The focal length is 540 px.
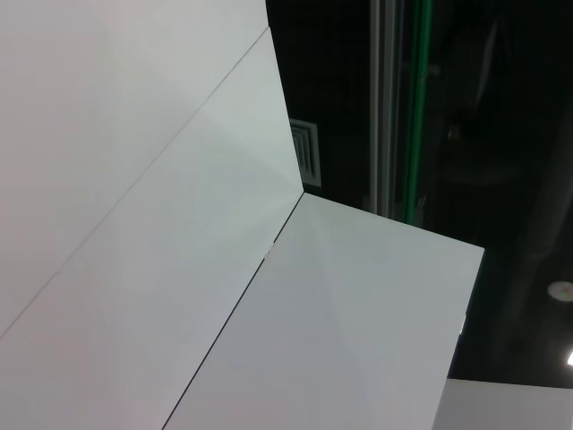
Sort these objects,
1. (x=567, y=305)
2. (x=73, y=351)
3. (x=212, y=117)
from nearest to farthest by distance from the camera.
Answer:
(x=73, y=351), (x=212, y=117), (x=567, y=305)

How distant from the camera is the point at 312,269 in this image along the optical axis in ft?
3.486

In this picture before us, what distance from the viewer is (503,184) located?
2.985 m

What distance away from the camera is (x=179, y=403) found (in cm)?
90.0

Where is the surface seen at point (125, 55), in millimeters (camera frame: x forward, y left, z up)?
(636, 179, 188)

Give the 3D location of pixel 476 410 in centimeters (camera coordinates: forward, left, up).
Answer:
(149.4, -53.2, -52.4)

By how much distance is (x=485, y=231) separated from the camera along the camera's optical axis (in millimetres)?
3321

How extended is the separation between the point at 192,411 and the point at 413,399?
1.178 ft

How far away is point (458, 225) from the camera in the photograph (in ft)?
11.024

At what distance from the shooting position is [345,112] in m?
2.895

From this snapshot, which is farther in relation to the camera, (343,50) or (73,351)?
(343,50)

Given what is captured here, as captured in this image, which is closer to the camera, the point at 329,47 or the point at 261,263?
the point at 261,263

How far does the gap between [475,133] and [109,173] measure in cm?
248.4

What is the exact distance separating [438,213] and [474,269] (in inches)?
92.94

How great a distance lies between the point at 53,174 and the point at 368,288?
2.073 ft

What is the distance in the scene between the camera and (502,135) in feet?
9.024

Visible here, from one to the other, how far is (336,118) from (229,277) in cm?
211.9

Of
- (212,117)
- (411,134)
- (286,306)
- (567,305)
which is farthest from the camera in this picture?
(567,305)

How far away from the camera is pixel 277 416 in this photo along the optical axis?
0.883 m

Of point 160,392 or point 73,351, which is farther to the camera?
point 160,392

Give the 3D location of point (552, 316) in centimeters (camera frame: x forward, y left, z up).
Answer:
(386.4, -190.8, -69.4)

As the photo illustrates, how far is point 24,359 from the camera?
0.606 metres

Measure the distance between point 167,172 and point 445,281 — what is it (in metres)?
0.579
